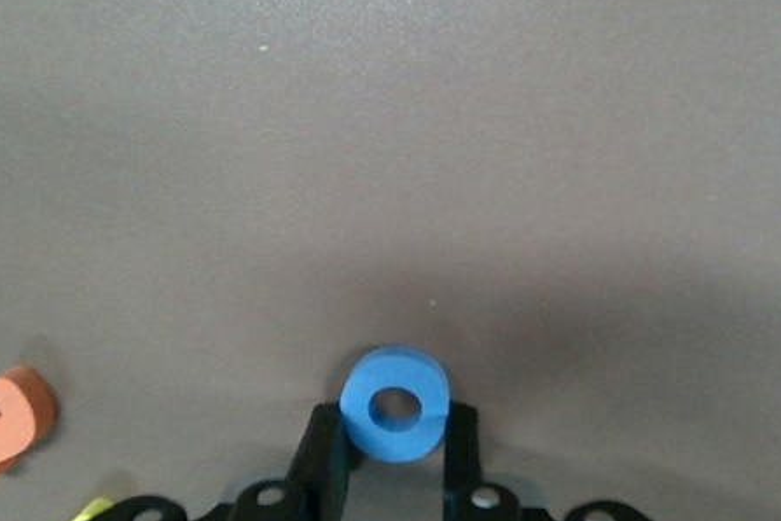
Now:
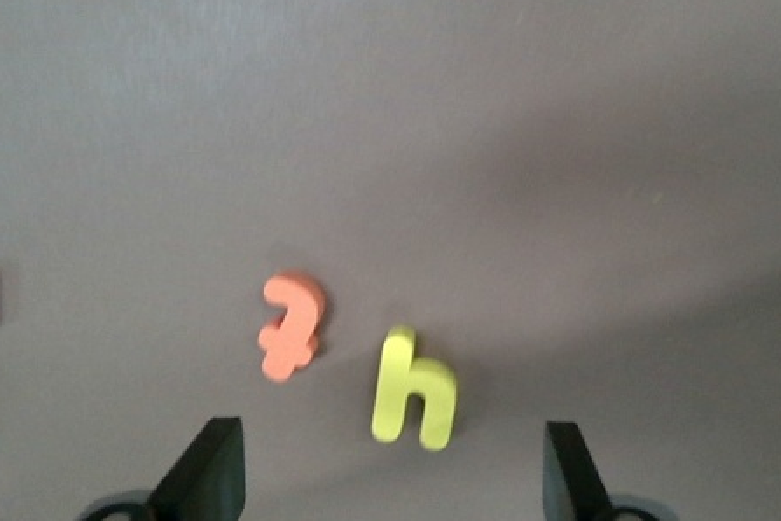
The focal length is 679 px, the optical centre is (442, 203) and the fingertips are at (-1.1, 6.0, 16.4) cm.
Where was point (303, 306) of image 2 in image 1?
[19, 423]
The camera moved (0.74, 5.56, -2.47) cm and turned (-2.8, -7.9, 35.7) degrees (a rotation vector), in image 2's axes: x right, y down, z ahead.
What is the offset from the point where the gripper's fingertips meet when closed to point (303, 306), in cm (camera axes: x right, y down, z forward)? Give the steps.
Same point in image 1: (19, 423)
Lens distortion: small
With the camera's turn undone = (19, 423) rotated by (2.8, 7.9, -35.7) degrees = (318, 540)
Parallax in y = 540 - 306 = 234 px
Pixels from centre = 540 - 203 = 337 px
Depth = (focal length * move down - pixels from centre * move ahead) / parallax = (679 * 5.56 - 337 * (-2.47)) / 234 = (3775.24 - (-832.39)) / 234 = 4607.63 / 234 = 19.7 cm
Right of the camera = (x - centre x) * depth / focal length = (303 - 442) * 19.7 / 679 = -4.0 cm
Down from the camera = (y - centre y) * depth / focal length = (306 - 203) * 19.7 / 679 = 3.0 cm
From the fingertips = (right, down, depth) - fingertips = (-4.0, 3.0, 19.7) - (-1.1, 6.0, 16.4) = (-2.9, -3.0, 3.3) cm
If I closed now, would that point be between the fingertips? no
